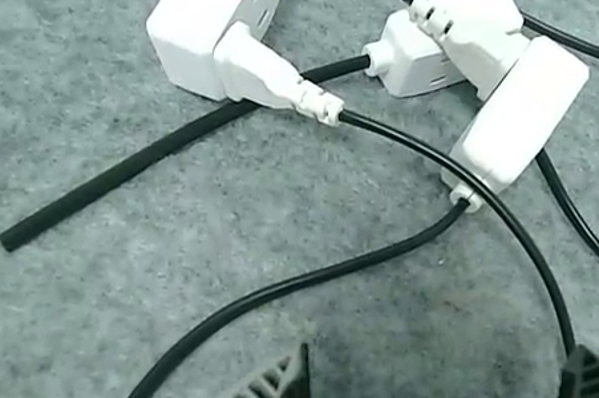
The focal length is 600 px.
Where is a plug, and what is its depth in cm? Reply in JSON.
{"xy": [266, 72], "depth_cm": 17.3}
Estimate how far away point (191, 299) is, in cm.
16.6
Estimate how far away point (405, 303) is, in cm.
18.3
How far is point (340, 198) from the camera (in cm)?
19.3
